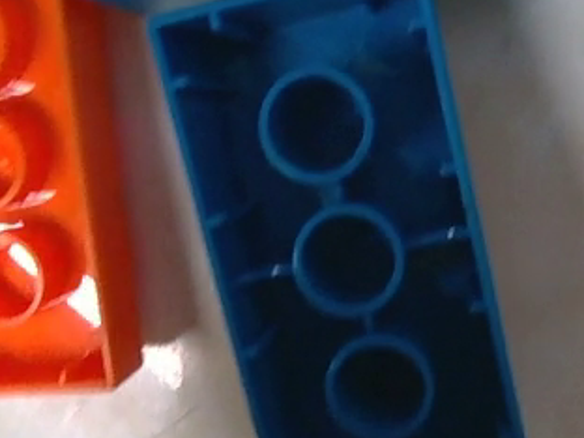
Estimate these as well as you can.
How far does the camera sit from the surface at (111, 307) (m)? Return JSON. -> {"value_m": 0.103}
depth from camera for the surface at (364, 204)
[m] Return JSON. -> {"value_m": 0.085}
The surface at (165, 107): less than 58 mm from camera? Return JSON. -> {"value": false}
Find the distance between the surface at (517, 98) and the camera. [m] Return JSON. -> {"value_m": 0.099}
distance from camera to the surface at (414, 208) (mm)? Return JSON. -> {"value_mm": 89}
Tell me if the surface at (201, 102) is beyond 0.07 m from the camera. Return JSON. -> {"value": true}
